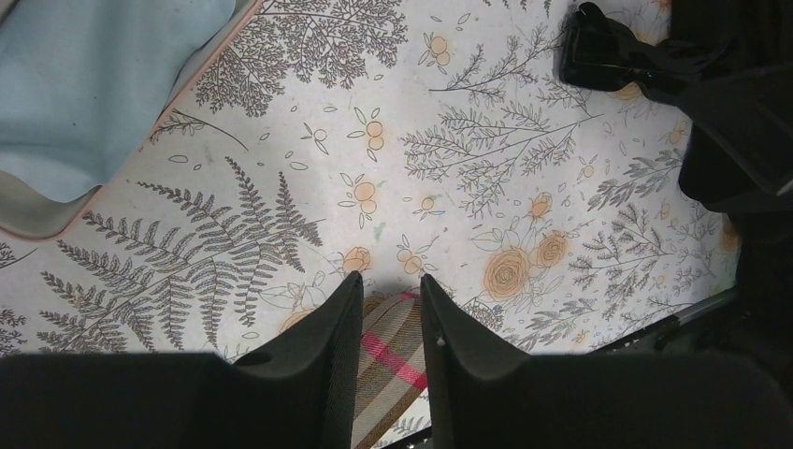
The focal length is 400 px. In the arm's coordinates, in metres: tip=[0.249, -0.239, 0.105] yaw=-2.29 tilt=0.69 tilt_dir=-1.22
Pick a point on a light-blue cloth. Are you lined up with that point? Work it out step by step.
Light-blue cloth: pixel (94, 53)
Going straight down, the gripper lands at: (331, 216)
Gap right in the picture: about -0.101 m
Gap up in the picture: about 0.083 m
Picture right, in the arm's axes = (cos(yaw), sin(yaw)) = (cos(-2.29), sin(-2.29)) = (-0.659, -0.752)
Picture up, in the arm's axes = (-sin(yaw), cos(yaw)) = (0.752, -0.659)
Move = gap right * picture right + gap up * picture up = -0.101 * (-0.659, -0.752) + 0.083 * (0.752, -0.659) = (0.129, 0.021) m
Target = tip + move = (0.249, -0.239) + (0.129, 0.021) = (0.378, -0.218) m
Length of the move = sqrt(0.129^2 + 0.021^2) = 0.131 m
Lined up (within 0.02 m)? 0.131 >= 0.02, so no
